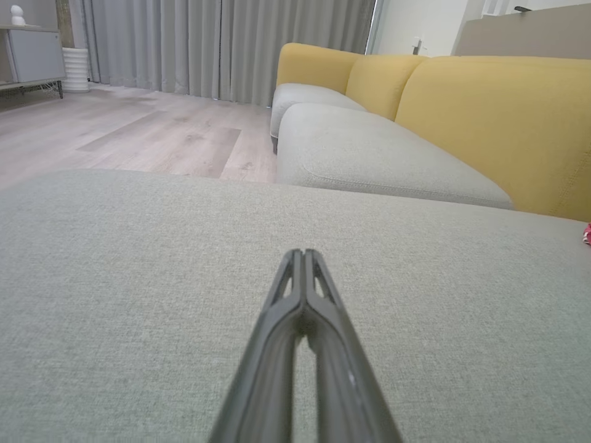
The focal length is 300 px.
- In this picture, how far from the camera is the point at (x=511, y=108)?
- 32.0 inches.
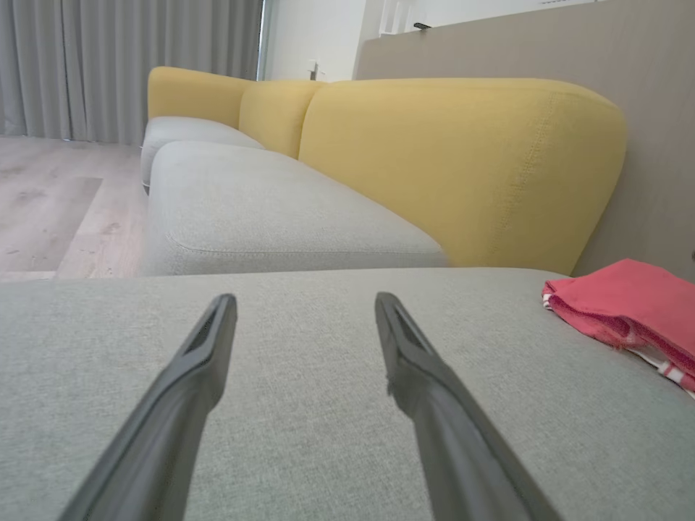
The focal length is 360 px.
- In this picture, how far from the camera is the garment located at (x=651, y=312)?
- 13.7 inches.
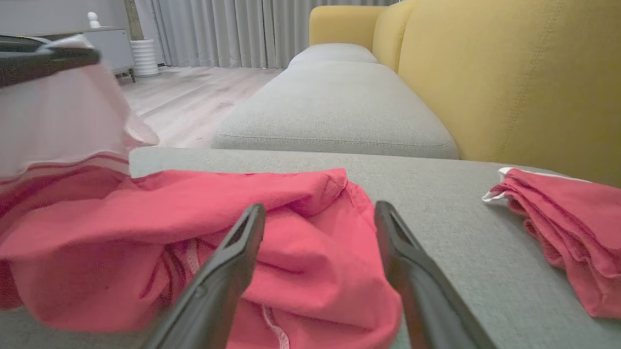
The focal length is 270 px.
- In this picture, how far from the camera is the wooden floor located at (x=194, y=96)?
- 87.5 inches.
